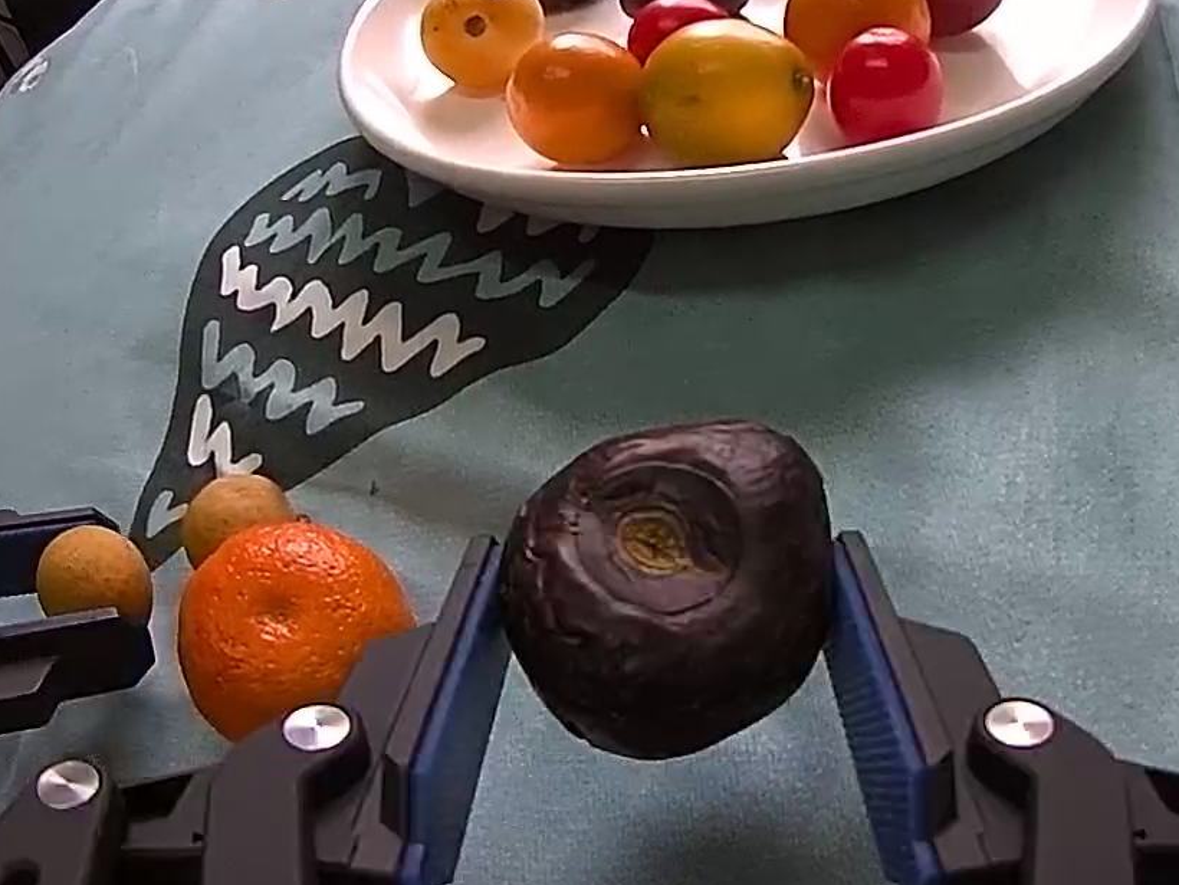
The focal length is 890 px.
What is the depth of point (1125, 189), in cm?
19.1
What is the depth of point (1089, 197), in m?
0.192
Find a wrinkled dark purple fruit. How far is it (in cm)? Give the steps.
Pixel: (664, 586)
Edge pixels: (504, 608), (834, 575)
Size in pixels = sqrt((834 - 504)**2 + (608 - 575)**2) = 332 px
Physical size ~ 4.2 cm
Distance from the camera = focal length * physical size / size in pixels = 890 * 4.2 / 332 = 11.3 cm
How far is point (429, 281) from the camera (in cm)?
22.0
